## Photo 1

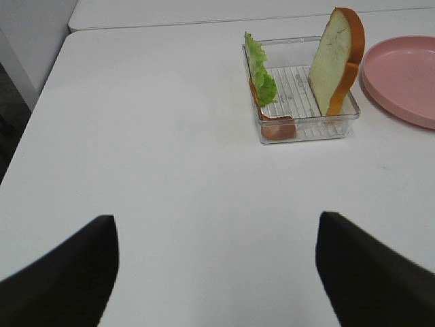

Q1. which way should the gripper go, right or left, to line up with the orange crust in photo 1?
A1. Right.

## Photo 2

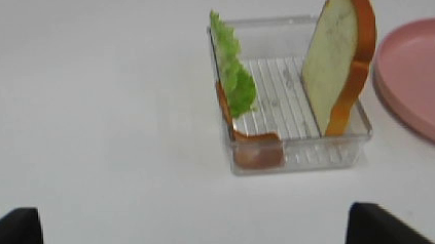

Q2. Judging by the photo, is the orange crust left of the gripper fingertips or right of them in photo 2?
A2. Right.

